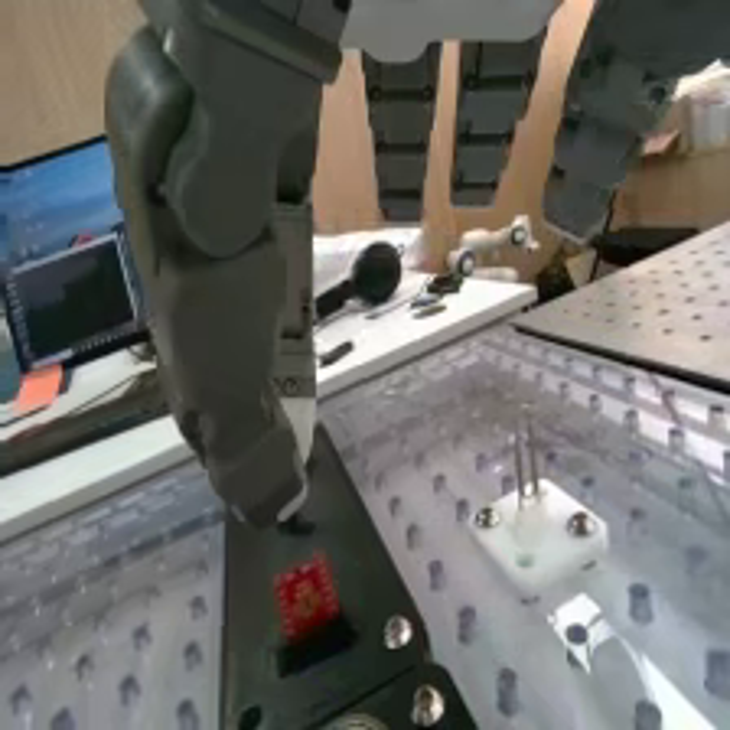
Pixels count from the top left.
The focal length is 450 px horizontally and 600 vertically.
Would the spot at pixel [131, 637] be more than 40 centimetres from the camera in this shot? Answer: No.
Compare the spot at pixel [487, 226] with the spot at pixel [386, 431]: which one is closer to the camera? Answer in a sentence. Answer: The spot at pixel [386, 431] sits closer.
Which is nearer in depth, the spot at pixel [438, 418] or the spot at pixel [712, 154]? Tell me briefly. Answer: Closer: the spot at pixel [438, 418]
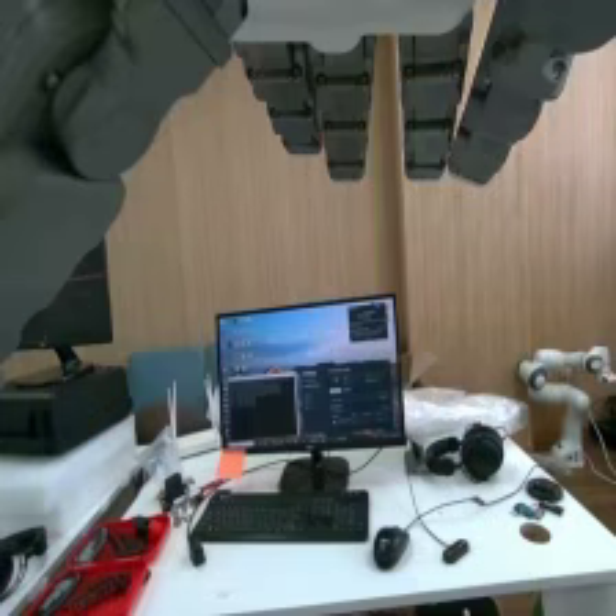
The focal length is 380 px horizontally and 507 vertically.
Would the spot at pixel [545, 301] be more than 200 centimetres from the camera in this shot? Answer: Yes.
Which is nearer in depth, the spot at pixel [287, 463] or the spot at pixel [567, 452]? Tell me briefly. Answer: Closer: the spot at pixel [287, 463]
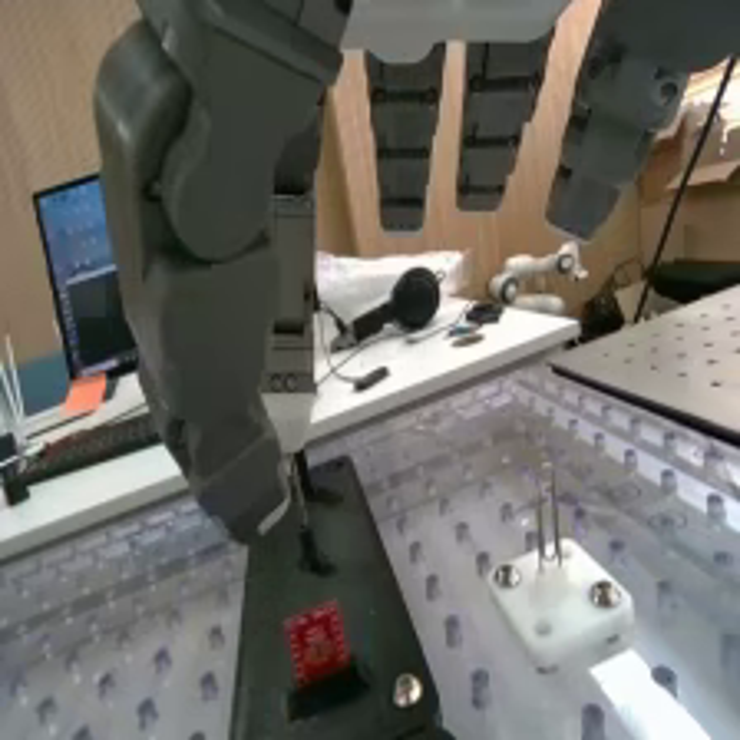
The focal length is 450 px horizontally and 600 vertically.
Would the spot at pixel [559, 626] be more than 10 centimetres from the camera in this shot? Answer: Yes.
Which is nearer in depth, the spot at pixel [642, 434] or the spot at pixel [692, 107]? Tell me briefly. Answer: Closer: the spot at pixel [642, 434]
